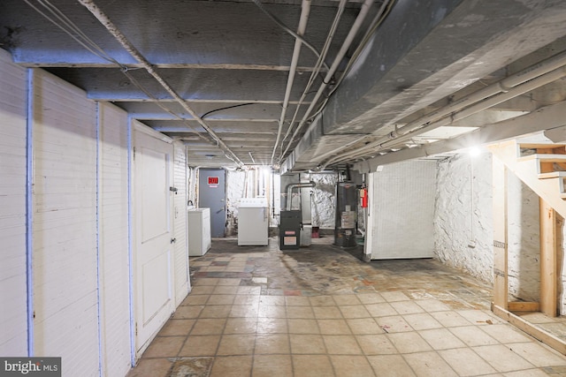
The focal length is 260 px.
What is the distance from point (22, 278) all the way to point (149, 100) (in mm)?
1111

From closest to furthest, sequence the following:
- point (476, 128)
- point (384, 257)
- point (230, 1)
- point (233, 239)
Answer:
point (230, 1)
point (476, 128)
point (384, 257)
point (233, 239)

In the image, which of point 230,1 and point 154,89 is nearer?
point 230,1

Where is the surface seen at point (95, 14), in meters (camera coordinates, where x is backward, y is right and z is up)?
(-0.71, -0.52, 0.49)

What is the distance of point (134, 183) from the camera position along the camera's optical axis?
6.76ft

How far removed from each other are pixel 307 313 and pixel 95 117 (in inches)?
103

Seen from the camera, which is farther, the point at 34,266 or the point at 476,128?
the point at 476,128

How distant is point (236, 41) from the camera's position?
1134mm

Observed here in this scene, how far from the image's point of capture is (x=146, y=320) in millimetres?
2242

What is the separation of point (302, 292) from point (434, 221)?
3099 millimetres

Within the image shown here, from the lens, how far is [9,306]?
1.05 meters

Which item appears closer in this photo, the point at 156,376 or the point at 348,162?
the point at 156,376

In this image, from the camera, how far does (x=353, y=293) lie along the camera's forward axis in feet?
11.0

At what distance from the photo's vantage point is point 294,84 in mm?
1615

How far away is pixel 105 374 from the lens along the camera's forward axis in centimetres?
167

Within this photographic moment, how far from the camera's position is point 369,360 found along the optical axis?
208 centimetres

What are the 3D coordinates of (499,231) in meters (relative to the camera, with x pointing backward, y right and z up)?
(-2.68, 2.27, -0.45)

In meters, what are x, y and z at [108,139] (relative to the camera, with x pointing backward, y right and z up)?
(-1.74, -1.19, 0.34)

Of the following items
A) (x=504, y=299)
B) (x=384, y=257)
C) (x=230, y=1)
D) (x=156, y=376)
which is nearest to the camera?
(x=230, y=1)

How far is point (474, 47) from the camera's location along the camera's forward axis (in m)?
0.65

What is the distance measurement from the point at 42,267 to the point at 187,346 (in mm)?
1483

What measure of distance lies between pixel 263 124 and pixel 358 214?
4.75 m

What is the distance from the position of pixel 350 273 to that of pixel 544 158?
2777 millimetres
